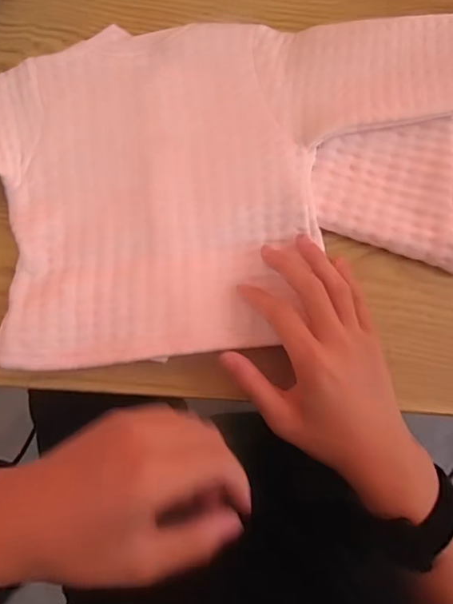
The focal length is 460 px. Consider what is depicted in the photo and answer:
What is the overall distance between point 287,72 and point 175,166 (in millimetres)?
128

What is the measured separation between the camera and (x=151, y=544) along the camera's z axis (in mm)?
279

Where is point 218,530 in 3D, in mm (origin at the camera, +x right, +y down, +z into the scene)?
(-6, 124, 294)

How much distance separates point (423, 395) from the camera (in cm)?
38.6

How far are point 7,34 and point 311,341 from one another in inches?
15.76

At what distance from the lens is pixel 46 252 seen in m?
0.37

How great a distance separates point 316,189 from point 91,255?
0.19 metres

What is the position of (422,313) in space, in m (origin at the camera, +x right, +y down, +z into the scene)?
(0.157, 0.004, 0.388)

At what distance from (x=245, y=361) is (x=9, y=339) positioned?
0.18m

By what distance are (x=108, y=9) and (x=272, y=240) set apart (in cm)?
28.5

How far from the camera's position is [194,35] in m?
0.37

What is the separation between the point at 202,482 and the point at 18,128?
1.037 feet

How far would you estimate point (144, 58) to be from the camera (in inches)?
14.83

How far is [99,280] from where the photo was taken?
0.37 m

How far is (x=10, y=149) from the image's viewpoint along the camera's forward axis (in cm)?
36.5

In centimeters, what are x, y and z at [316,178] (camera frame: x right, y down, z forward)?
(7.5, -10.6, 37.0)

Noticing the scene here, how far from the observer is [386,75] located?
1.166 feet

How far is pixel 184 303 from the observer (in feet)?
1.19
